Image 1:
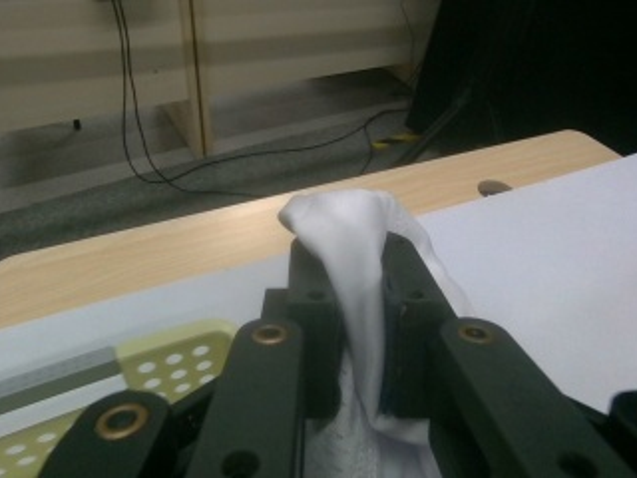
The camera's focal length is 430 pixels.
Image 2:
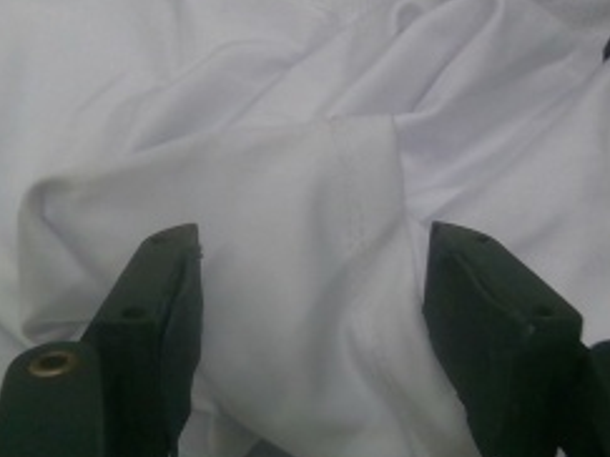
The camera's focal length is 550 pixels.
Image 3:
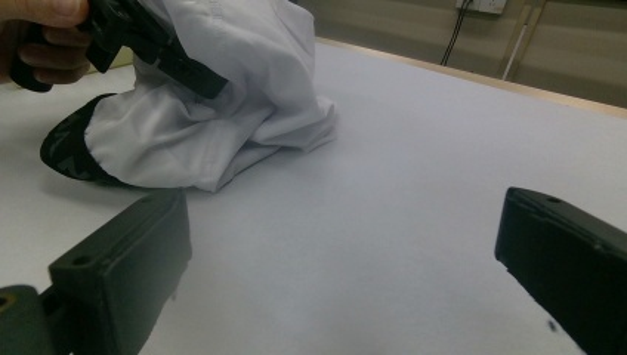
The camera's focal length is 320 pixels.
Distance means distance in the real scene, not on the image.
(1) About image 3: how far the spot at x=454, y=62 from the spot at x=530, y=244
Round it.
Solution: That's roughly 5 ft.
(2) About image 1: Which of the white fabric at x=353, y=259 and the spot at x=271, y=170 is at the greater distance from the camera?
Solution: The spot at x=271, y=170, it's more distant.
